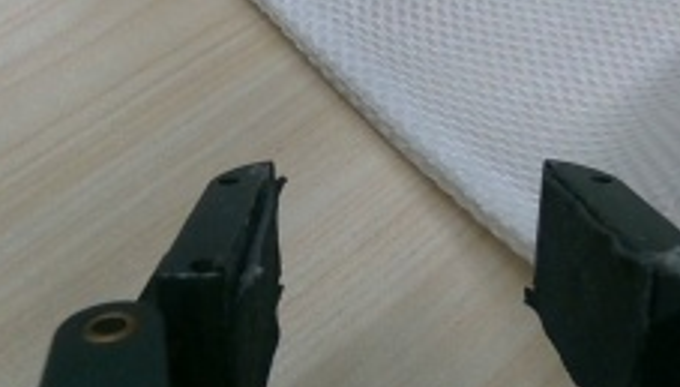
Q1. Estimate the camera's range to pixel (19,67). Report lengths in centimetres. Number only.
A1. 18.7

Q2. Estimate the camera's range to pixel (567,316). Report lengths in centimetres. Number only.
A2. 8.9

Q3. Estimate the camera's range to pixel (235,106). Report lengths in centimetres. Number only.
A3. 18.1

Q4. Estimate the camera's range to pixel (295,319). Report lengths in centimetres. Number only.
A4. 15.2

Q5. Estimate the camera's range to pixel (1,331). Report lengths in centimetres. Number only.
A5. 15.1

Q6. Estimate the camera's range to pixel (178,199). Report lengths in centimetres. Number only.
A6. 16.7

